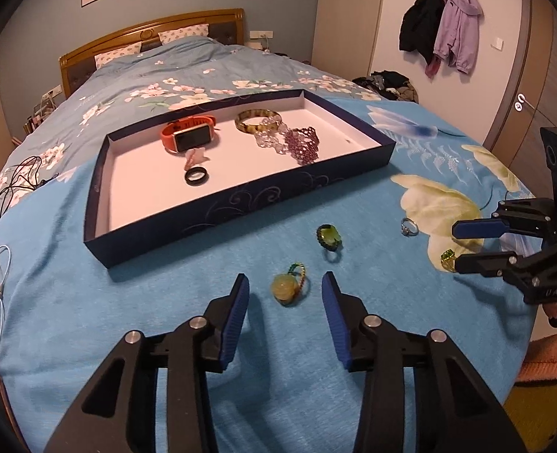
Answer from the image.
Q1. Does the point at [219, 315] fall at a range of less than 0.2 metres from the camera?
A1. Yep.

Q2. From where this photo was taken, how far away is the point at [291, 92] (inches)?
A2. 12.0 inches.

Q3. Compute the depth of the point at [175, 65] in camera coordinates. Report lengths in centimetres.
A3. 103.3 centimetres.

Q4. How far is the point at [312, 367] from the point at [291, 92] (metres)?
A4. 0.346 metres.

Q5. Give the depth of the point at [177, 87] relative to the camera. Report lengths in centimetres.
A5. 62.0 centimetres.

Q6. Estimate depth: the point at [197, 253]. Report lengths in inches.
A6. 5.9 inches.

